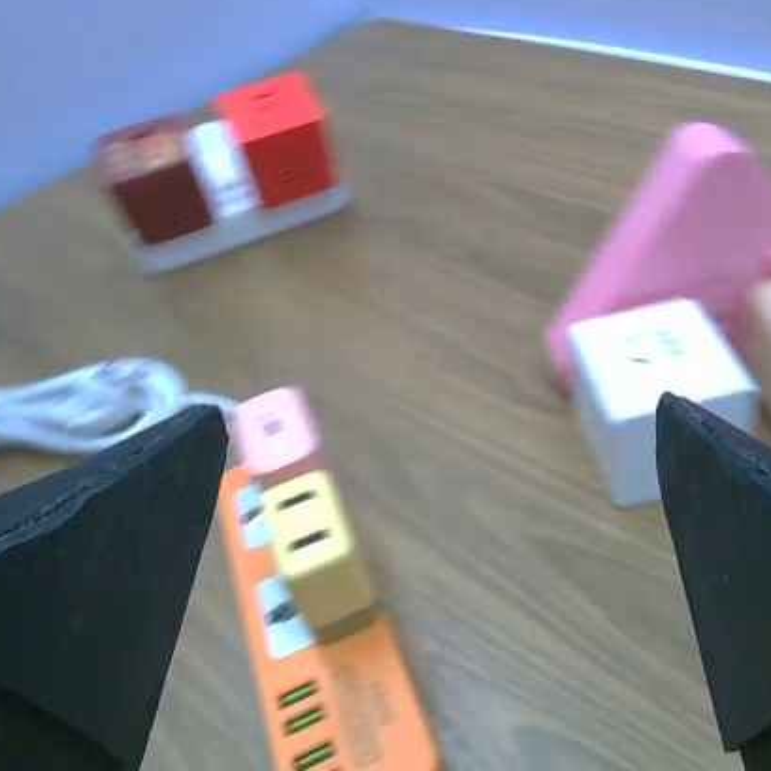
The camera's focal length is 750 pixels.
[INFO] width across the small yellow cube-shaped plug near [319, 562] (centimeters): 2.5
[INFO] the small yellow cube-shaped plug near [319, 562] max extent (centimeters): 5.6
[INFO] Euclidean the orange plastic power strip near [340, 705]–the small yellow cube-shaped plug near [319, 562] (centimeters): 4.8
